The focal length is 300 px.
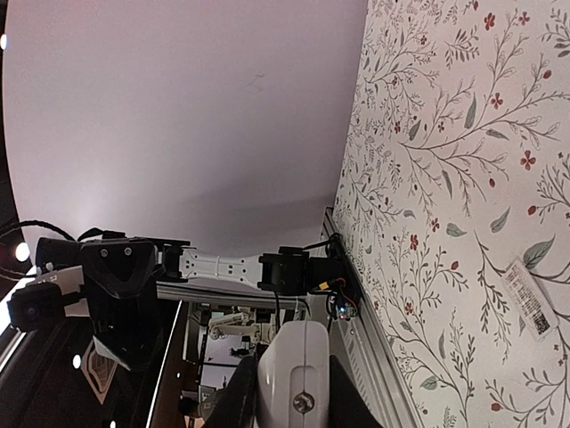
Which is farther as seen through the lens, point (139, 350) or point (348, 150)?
point (348, 150)

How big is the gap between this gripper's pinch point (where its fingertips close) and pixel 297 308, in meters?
0.790

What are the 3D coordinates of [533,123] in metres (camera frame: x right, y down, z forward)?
(0.175, -0.063, 0.160)

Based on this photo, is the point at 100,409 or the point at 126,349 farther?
the point at 100,409

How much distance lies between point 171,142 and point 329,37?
16.70 inches

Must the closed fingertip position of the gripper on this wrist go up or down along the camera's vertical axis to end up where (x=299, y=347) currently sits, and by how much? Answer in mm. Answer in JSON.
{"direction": "up", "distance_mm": 18}

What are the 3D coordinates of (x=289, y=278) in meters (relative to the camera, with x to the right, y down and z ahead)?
(0.004, 0.113, 0.517)

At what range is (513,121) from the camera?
0.181 metres

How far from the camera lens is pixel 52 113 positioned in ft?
1.921

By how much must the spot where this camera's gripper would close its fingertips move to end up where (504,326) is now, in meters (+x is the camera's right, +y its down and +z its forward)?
(0.160, 0.031, 0.081)

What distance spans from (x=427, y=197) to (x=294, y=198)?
44.7cm

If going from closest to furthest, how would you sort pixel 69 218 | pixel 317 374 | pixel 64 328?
pixel 317 374
pixel 69 218
pixel 64 328

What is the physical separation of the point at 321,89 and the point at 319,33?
0.127m

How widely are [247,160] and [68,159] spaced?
48.0cm

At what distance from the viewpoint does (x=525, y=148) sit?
170mm

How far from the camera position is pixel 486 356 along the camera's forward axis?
0.608 ft

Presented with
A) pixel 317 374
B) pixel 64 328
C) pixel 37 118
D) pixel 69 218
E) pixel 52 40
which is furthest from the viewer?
pixel 64 328

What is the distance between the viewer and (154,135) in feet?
2.119

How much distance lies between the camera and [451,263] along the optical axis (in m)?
0.255

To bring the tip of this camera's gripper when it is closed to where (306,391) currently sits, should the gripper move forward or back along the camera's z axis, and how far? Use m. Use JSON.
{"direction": "back", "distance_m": 0.026}

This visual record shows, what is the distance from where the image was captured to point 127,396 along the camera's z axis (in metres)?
3.635

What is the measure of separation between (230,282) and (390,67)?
653mm

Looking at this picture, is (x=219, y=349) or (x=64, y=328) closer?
(x=64, y=328)

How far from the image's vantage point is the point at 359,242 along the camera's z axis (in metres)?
0.507

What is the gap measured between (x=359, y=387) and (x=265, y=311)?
1101 millimetres

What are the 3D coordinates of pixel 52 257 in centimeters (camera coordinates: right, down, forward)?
(-25.1, 4.8, 25.7)

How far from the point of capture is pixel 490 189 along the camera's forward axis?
8.23 inches
